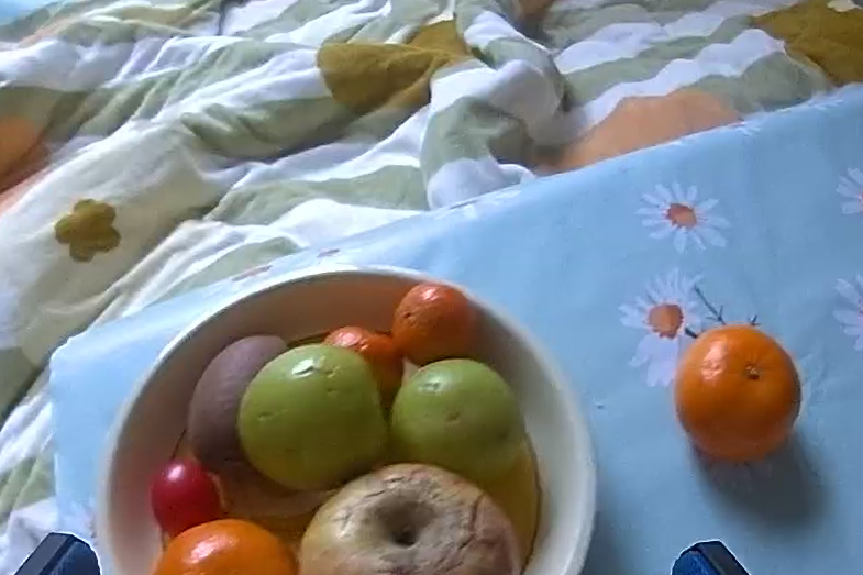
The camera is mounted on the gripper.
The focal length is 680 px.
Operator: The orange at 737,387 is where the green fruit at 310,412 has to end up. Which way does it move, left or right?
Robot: right
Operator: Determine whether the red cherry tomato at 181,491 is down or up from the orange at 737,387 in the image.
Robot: down
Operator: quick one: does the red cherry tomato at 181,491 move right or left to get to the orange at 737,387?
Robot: right
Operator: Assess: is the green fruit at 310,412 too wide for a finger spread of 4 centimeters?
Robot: yes
